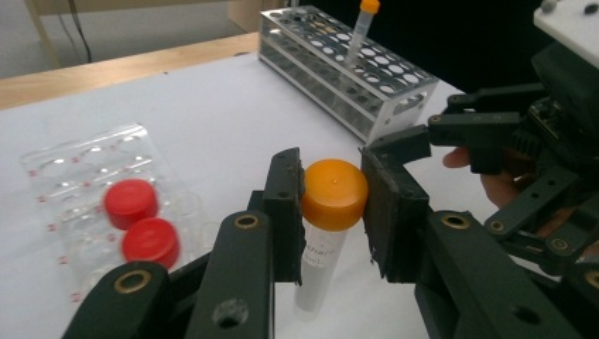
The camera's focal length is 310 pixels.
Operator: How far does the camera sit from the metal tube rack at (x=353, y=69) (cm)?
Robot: 35.6 cm from the camera.
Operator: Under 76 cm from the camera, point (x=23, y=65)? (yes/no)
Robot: No
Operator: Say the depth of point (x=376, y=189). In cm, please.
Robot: Close to 9.2 cm.
